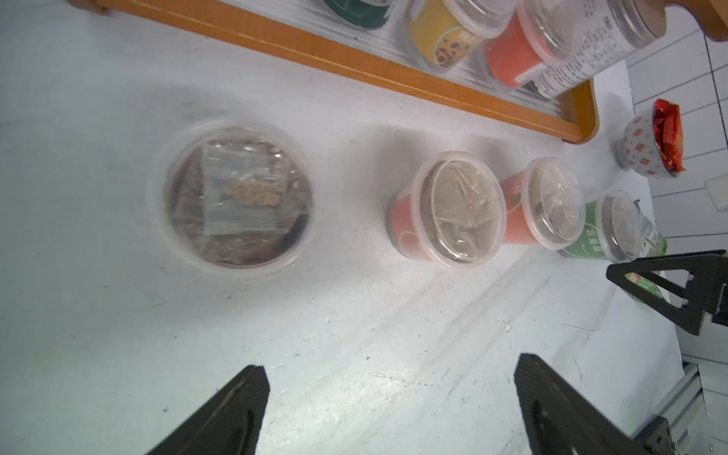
Find the distance between the green cup at (608, 226) and the camera.
267 millimetres.

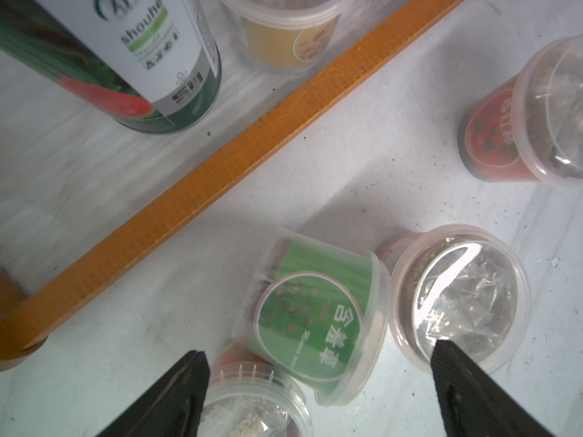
Find the distance between the spot at pixel (141, 79) and the camera.
96 millimetres.

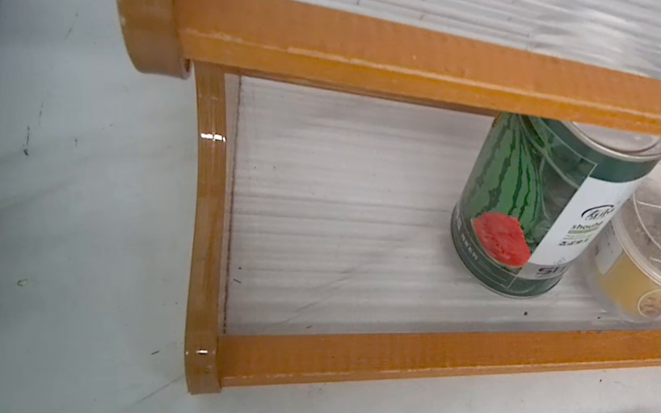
Find the distance between the spot at pixel (577, 293) and the camera.
306 millimetres.

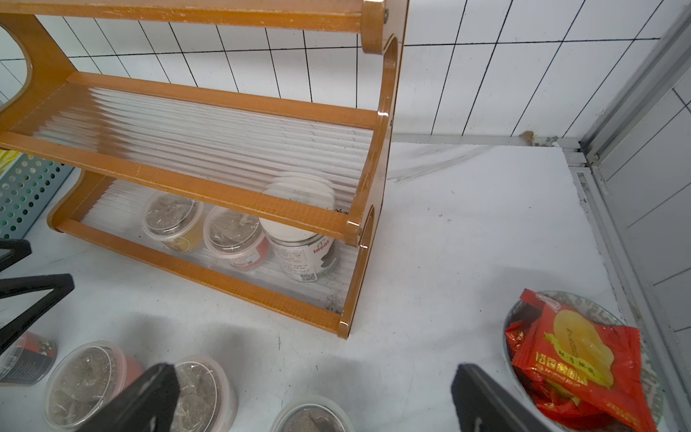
Find the distance between the red snack packet at (575, 349) and the camera.
276 millimetres.

